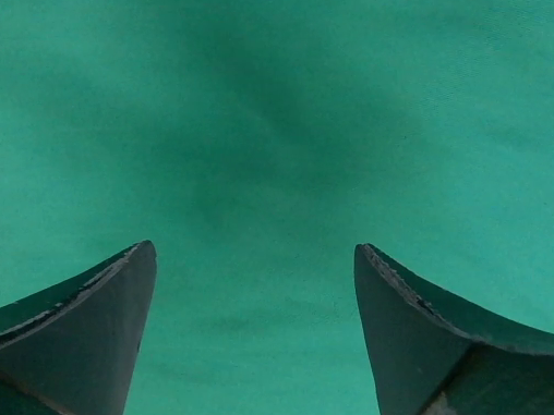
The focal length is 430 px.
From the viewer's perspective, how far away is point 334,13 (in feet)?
0.50

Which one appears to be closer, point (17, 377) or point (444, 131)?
point (17, 377)

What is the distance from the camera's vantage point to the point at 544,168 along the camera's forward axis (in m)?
0.19

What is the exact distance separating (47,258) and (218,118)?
0.337 feet

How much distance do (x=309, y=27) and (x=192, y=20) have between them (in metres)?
0.04

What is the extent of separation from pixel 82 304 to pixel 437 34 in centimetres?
14.9

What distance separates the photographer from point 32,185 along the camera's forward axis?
0.577ft

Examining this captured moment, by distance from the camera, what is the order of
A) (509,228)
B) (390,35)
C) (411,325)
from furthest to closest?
(509,228) > (390,35) > (411,325)

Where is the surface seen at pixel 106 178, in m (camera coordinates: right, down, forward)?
(-0.071, -0.012, 0.177)

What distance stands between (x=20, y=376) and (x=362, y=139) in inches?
5.58

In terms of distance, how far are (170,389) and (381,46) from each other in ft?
0.66

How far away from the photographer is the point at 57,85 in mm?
159

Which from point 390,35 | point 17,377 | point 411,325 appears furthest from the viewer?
point 390,35

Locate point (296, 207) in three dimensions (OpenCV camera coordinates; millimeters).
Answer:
(8, 0, 187)

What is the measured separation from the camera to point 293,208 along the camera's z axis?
7.38 inches

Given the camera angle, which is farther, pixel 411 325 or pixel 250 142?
pixel 250 142

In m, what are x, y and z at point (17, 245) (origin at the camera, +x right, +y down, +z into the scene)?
(-0.116, 0.017, 0.188)

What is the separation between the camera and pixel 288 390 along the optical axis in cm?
23.7

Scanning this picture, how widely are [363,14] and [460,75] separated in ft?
0.15

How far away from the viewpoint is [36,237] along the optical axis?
18.7cm

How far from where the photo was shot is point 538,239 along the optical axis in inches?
7.95

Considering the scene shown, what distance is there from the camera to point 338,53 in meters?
0.16

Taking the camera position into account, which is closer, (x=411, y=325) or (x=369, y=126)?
(x=411, y=325)
